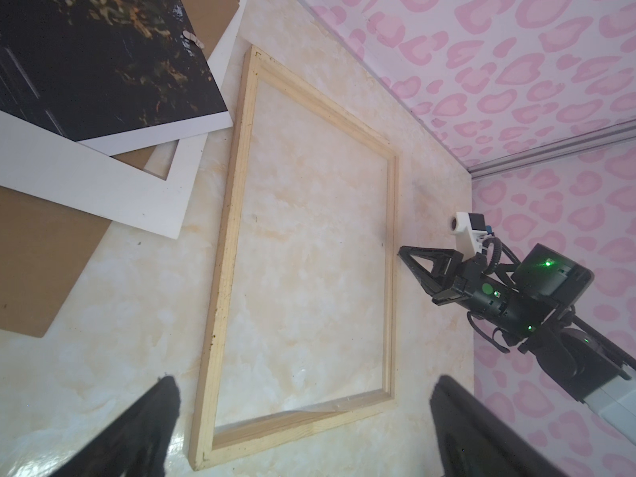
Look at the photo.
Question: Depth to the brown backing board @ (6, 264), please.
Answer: 18.2 cm.

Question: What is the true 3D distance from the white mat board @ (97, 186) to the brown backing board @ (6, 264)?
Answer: 8.0 cm.

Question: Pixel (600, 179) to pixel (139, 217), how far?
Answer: 94.4 cm.

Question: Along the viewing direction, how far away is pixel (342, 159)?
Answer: 44.6 cm.

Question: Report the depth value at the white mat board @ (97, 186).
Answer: 21.9 cm.

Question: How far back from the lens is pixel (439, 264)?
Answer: 42.7 cm.

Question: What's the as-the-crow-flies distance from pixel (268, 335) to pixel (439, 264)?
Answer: 27.9 cm.

